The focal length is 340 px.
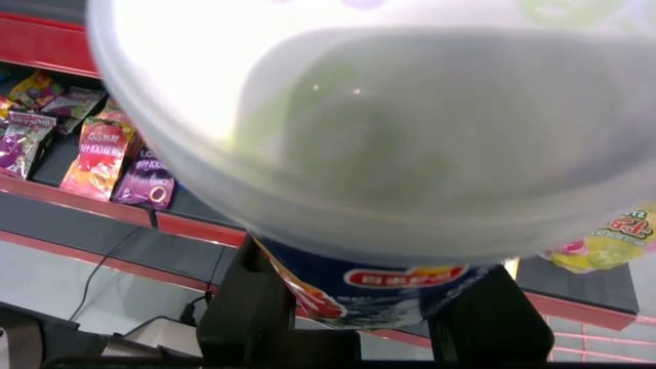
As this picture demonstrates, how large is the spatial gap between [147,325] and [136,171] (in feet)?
1.28

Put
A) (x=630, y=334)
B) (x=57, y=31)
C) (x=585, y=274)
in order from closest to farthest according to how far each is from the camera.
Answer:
(x=57, y=31)
(x=585, y=274)
(x=630, y=334)

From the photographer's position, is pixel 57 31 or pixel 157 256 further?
pixel 157 256

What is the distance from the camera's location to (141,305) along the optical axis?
1.03 meters

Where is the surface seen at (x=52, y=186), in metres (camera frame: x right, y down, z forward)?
(-0.556, -0.004, 0.681)

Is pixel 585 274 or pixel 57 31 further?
pixel 585 274

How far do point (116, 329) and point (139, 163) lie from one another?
644 millimetres

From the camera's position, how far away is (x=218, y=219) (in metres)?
0.64

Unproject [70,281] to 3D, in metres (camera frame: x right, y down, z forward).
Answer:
(-0.807, 0.295, 1.058)

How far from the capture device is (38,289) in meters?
1.05

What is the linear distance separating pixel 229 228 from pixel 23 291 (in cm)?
90.0

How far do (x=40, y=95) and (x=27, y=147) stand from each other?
0.542 ft

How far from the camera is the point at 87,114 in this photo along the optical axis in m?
0.75

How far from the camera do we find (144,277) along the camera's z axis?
105.3 cm

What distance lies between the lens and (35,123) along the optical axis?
0.72 m

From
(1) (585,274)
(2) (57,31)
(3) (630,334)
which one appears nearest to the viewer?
(2) (57,31)

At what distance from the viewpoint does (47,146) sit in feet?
2.34

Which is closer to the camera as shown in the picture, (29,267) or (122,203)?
(122,203)

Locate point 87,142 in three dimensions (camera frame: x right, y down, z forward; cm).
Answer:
(-49.2, -9.2, 68.9)

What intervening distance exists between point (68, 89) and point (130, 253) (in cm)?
49.0

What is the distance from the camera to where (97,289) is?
1050mm

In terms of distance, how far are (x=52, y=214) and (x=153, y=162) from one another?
69.2 centimetres

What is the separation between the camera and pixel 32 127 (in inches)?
28.04
